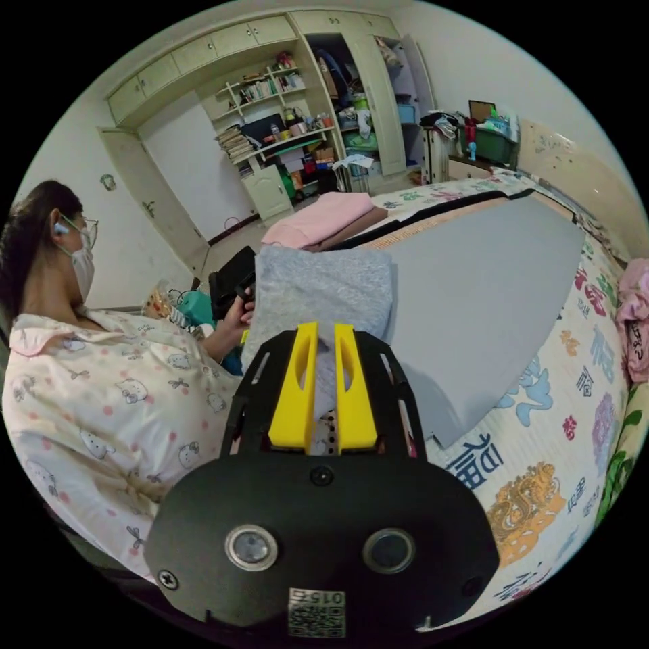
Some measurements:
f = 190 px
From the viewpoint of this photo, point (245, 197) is 2.31 meters away.
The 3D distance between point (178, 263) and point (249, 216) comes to 1.46 meters.
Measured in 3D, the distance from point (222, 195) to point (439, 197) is 2.87 meters.
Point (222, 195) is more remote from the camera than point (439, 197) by 1.51 meters.
